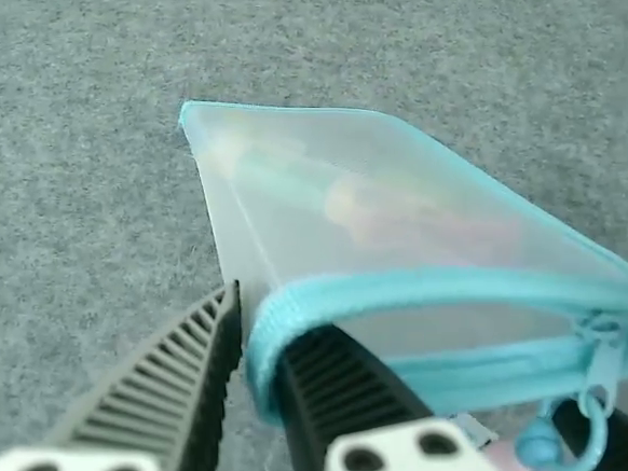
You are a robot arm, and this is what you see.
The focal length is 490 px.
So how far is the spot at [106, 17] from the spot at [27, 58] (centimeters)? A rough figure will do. 6
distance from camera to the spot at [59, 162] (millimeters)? 269
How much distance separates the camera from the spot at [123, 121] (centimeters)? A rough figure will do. 28
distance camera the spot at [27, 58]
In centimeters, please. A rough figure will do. 29
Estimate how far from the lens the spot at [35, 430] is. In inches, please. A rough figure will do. 8
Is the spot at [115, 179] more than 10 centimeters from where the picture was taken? yep
